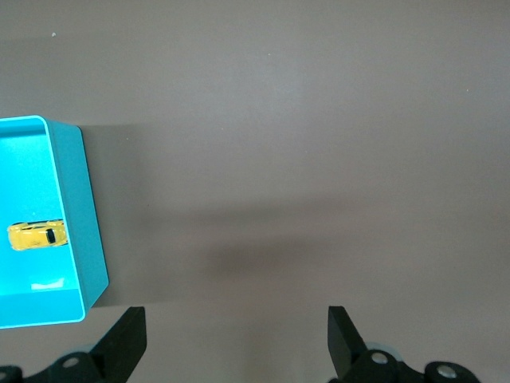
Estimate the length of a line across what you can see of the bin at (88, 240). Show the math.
True span ≈ 32.0 cm
Opposite edges: (54, 121), (54, 323)
Apparent span = 323 − 121 = 202 px
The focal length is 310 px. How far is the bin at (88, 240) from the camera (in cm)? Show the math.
Depth = focal length × true span ÷ apparent span = 310 × 32.0 ÷ 202 = 49.1 cm
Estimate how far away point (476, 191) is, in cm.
55.3
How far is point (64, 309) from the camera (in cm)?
52.0
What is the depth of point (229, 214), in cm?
56.1
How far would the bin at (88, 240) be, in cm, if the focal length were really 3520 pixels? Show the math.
Depth = focal length × true span ÷ apparent span = 3520 × 32.0 ÷ 202 = 557.6 cm
